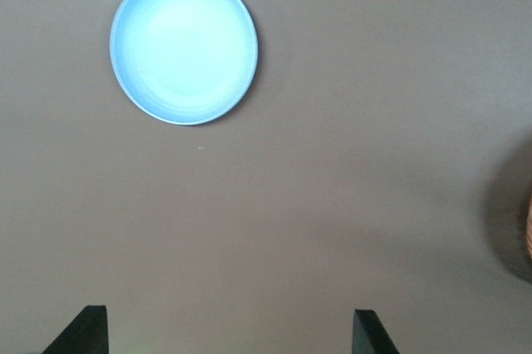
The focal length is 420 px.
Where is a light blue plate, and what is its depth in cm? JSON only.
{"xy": [183, 32], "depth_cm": 56.4}
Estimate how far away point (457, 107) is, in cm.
55.7
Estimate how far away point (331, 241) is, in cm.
61.9
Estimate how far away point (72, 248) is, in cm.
66.8
